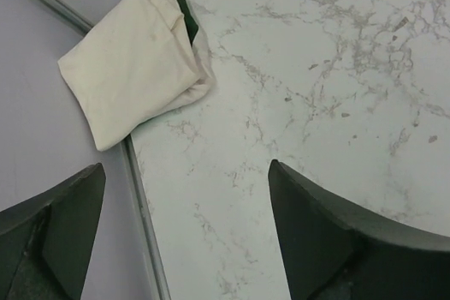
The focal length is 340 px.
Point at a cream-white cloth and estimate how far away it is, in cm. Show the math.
Pixel: (135, 69)
Edge pixels: (73, 94), (186, 32)
Size in pixels = √((186 − 73)² + (94 − 32)²) = 129 px
True size ≈ 24.9 cm
Distance = focal length × true size ÷ size in pixels = 340 × 24.9 ÷ 129 = 65.6 cm
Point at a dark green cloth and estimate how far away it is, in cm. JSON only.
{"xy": [192, 27], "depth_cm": 61.5}
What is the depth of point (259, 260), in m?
0.47
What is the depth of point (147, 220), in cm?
58.7
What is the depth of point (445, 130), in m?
0.40
